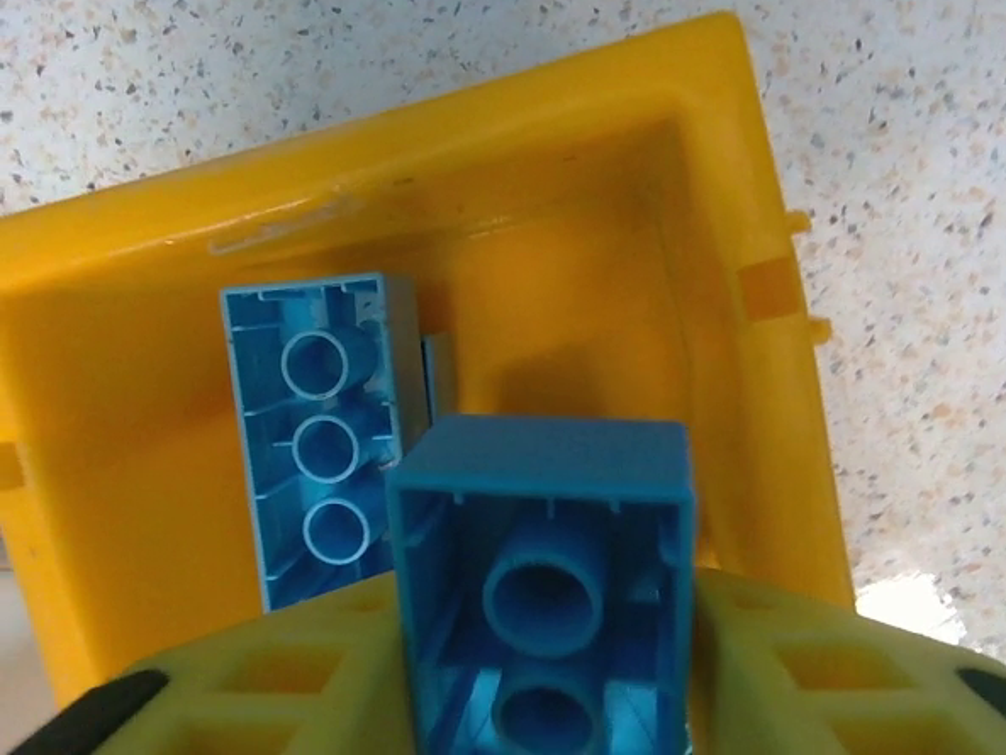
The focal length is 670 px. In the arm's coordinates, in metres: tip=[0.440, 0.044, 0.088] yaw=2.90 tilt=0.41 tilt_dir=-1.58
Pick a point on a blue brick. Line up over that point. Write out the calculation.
Blue brick: pixel (543, 535)
Going straight down, the gripper lands at: (555, 601)
Gap right in the picture: about 0.001 m
Gap up in the picture: about 0.015 m
Picture right, in the arm's axes = (cos(yaw), sin(yaw)) = (cos(2.90), sin(2.90)) = (-0.971, 0.239)
Picture up, in the arm's axes = (-sin(yaw), cos(yaw)) = (-0.239, -0.971)
Move = gap right * picture right + gap up * picture up = 0.001 * (-0.971, 0.239) + 0.015 * (-0.239, -0.971) = (-0.005, -0.014) m
Goal = tip + move = (0.440, 0.044) + (-0.005, -0.014) = (0.435, 0.030) m
Length of the move = sqrt((-0.005)^2 + (-0.014)^2) = 0.015 m
Lined up before moving (within 0.02 m)? 0.015 < 0.02, so yes
